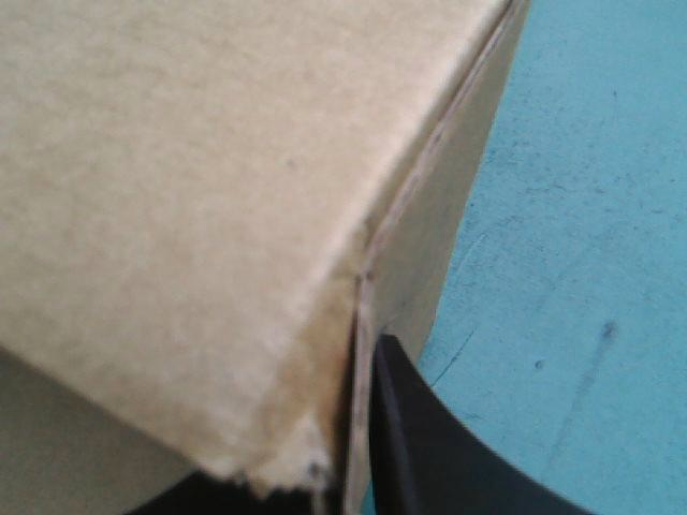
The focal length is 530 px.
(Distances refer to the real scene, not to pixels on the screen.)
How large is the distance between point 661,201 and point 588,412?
0.12 m

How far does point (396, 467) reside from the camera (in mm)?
70

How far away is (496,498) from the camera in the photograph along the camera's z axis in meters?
0.06

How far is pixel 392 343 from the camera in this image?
0.367 ft

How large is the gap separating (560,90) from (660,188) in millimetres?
80

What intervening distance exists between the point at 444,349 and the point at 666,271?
11.9 centimetres

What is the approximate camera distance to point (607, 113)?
312 mm

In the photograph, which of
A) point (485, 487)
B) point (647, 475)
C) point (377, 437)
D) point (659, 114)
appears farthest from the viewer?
point (659, 114)

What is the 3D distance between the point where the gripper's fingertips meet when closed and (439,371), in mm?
135

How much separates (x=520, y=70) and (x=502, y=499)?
0.31 meters

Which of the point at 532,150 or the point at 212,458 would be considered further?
the point at 532,150

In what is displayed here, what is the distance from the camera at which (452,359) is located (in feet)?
0.81

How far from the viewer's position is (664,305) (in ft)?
0.85

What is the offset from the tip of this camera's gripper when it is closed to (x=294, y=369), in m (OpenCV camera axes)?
(-0.009, -0.011, -0.042)

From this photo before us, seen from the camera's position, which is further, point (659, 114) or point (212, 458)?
point (659, 114)

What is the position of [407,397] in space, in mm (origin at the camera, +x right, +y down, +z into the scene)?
(11, 28, 89)

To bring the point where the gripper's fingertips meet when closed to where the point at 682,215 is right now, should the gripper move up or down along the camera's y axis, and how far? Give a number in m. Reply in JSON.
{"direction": "up", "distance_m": 0.041}

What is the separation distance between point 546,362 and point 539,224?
0.07 m

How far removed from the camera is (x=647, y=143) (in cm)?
30.2

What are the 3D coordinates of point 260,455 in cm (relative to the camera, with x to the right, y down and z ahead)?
(-1.1, 3.0, 7.2)

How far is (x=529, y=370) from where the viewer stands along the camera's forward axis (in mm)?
245

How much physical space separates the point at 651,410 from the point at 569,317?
0.05 meters

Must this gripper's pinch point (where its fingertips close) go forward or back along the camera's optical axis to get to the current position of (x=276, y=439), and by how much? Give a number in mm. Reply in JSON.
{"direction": "back", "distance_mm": 46}

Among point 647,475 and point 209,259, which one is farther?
point 647,475

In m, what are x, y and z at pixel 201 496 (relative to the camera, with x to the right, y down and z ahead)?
(-0.016, 0.031, 0.063)

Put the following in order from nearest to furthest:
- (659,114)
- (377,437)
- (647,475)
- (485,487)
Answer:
(485,487) < (377,437) < (647,475) < (659,114)

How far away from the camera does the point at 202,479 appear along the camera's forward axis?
67 mm
